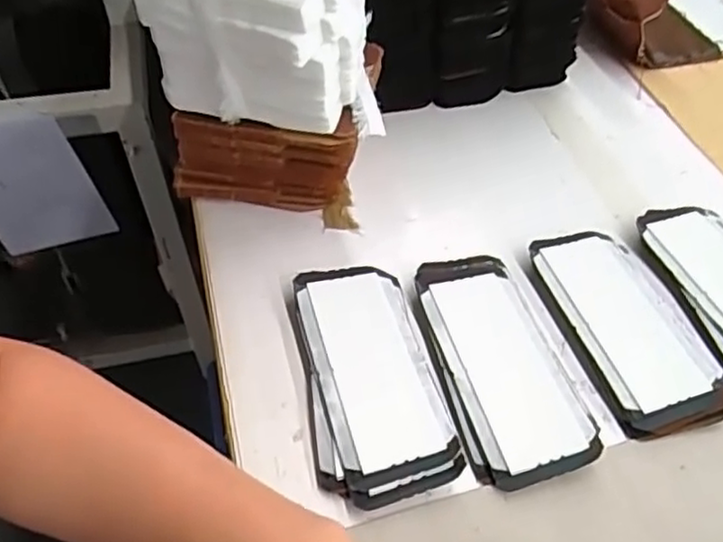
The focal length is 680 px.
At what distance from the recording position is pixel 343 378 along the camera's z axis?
437mm

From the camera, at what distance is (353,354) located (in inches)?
17.62

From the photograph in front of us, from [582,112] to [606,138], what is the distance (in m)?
0.040

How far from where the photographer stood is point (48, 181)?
2.845 feet

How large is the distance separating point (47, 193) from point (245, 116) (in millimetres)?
506

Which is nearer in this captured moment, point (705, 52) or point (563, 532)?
point (563, 532)

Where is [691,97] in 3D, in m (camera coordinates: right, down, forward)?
(0.336, -0.176, 0.668)

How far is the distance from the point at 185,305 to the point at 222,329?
0.708 m

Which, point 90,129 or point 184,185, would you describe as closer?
point 184,185

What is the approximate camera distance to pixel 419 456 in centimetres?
40.3

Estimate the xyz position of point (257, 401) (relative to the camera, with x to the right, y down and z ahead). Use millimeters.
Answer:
(-66, 84, 438)

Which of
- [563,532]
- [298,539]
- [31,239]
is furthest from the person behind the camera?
[31,239]

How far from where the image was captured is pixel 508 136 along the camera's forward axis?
0.624 m

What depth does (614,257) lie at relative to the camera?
517 mm

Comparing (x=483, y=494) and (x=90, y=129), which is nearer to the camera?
(x=483, y=494)

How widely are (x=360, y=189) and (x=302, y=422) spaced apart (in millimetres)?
221

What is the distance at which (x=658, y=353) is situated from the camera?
44.9 cm

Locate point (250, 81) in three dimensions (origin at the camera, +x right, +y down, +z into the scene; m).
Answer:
(-0.073, -0.126, 0.457)

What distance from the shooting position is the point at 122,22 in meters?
0.932

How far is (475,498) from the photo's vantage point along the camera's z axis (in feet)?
1.298

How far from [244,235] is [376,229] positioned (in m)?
0.105

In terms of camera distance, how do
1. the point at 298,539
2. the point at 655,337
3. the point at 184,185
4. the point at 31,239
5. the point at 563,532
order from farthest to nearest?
the point at 31,239 > the point at 184,185 > the point at 655,337 > the point at 563,532 > the point at 298,539

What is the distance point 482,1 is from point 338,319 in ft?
1.038
